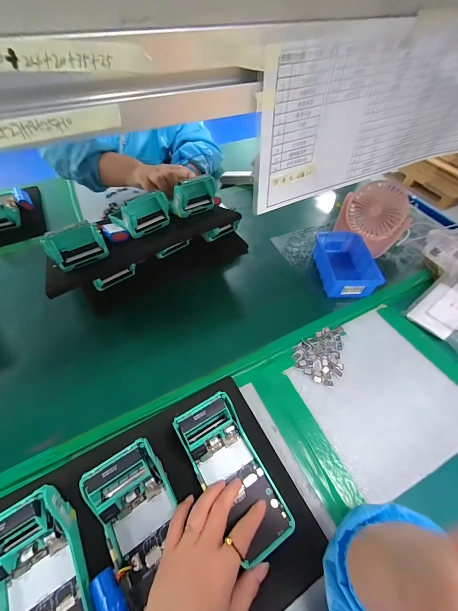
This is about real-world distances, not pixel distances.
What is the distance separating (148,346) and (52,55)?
431 millimetres

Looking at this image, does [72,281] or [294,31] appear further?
[72,281]

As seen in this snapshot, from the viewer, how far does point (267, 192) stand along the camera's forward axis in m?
0.21

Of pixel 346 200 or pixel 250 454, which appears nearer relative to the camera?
pixel 250 454

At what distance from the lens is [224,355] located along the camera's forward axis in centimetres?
50.0

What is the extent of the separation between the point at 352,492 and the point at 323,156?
15.66 inches

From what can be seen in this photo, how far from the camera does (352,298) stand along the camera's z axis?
528 mm

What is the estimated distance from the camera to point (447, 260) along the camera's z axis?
1.813ft

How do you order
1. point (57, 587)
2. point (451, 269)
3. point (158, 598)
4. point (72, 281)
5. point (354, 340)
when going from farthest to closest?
1. point (451, 269)
2. point (354, 340)
3. point (72, 281)
4. point (57, 587)
5. point (158, 598)

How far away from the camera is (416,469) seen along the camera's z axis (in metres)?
0.37

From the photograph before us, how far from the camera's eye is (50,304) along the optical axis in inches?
19.53

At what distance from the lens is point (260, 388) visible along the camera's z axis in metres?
0.43

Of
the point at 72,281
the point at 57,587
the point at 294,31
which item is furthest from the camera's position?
the point at 72,281

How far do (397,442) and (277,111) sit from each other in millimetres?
451

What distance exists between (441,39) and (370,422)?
43.6 cm

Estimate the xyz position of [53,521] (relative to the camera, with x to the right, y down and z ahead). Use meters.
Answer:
(-0.189, 0.233, 0.284)

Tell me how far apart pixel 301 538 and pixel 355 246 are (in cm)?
51.3

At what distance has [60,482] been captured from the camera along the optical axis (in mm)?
349

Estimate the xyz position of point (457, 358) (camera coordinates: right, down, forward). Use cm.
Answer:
(41.1, 9.5, 47.4)

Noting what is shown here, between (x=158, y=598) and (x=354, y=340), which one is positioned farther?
(x=354, y=340)

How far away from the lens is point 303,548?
0.29 m

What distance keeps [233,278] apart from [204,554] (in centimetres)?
43.5

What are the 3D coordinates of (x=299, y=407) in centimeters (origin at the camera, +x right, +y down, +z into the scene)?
(10.9, 15.9, 41.1)
